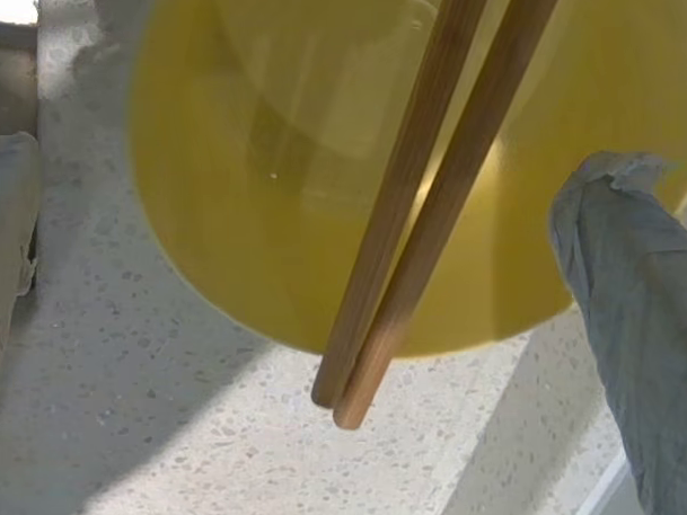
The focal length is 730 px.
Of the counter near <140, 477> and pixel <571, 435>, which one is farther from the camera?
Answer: The counter near <140, 477> lies farther out.
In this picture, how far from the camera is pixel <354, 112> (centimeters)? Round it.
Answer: Depth: 19 centimeters.
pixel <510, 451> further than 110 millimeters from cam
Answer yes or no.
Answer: Yes
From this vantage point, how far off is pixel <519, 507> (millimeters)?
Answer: Roughly 252 millimeters.
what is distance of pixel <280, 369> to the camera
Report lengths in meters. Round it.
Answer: Roughly 0.24 meters.
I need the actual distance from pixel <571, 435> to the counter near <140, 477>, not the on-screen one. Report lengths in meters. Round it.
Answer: Around 0.15 meters.
